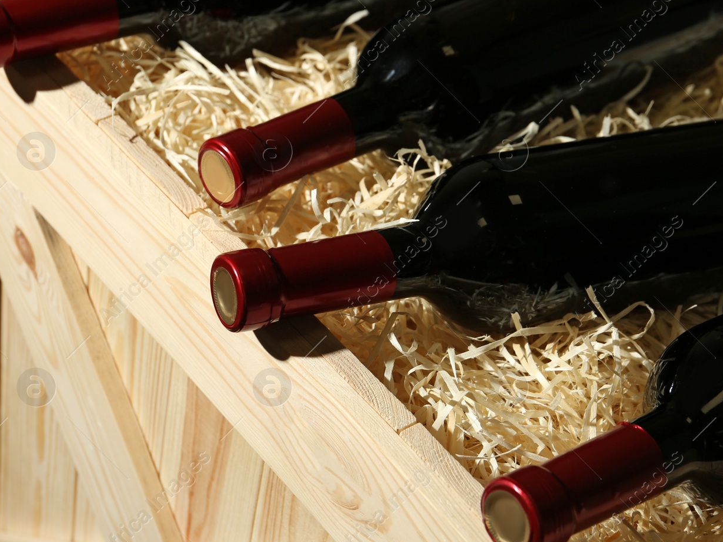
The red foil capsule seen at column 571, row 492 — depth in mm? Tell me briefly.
307 mm.

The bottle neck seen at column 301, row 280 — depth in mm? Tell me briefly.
349 mm.

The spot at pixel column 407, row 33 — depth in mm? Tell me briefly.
442 mm.

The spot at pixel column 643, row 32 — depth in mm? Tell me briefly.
475 mm.

